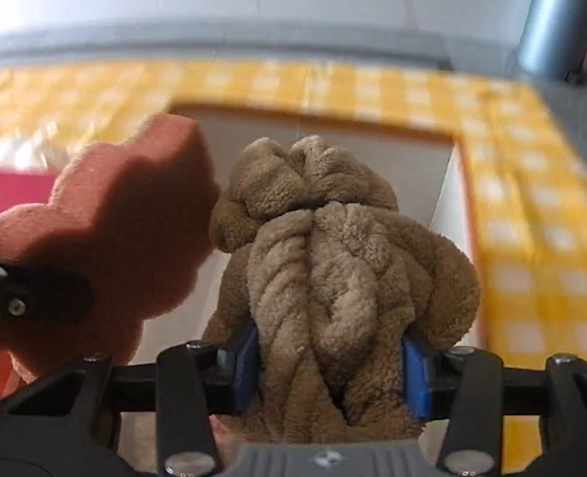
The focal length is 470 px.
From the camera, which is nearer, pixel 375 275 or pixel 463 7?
pixel 375 275

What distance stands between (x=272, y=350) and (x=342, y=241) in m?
0.039

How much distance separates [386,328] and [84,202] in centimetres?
11.0

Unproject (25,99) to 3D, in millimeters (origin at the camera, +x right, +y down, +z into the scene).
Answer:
(-362, -178, 545)

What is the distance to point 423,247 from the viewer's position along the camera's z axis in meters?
0.145

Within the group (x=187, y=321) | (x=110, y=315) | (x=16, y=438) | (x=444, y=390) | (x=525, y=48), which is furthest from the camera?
(x=525, y=48)

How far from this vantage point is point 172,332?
12.86 inches

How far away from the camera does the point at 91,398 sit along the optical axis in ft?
0.249

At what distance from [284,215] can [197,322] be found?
0.696 ft

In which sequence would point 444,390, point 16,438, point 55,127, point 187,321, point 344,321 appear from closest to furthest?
point 16,438 → point 444,390 → point 344,321 → point 187,321 → point 55,127

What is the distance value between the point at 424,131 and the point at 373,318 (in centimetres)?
22.6

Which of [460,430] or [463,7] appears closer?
[460,430]

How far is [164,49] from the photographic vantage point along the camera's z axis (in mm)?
1509

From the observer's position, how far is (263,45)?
1.522 m

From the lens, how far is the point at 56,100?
0.540 m

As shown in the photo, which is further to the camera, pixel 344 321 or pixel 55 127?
pixel 55 127

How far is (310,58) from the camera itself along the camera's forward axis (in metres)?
1.462

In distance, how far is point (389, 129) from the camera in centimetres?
32.4

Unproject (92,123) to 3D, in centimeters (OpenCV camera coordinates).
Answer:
(-23.2, -12.8, 50.4)

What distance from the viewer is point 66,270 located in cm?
14.9

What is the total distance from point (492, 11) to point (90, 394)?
6.088 ft

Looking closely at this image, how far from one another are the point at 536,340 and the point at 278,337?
282 millimetres

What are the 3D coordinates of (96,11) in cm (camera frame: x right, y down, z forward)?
(-80.3, -88.6, 163.7)
